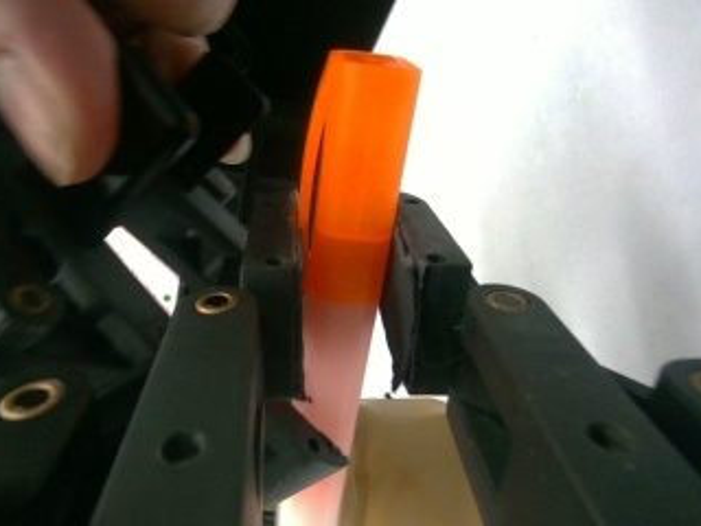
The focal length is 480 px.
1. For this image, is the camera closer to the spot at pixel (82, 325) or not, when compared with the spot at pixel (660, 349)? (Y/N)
Y
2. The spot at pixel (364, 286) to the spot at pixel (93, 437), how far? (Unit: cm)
About 5.8 centimetres.
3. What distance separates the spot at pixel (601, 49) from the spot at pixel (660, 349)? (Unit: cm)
Around 9.9 centimetres.
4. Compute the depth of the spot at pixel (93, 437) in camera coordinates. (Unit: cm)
Estimated at 5.9 centimetres.
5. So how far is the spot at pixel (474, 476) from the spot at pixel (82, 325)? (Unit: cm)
Close to 6.9 centimetres.
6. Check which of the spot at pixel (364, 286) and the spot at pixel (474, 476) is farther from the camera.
I'd go with the spot at pixel (364, 286).
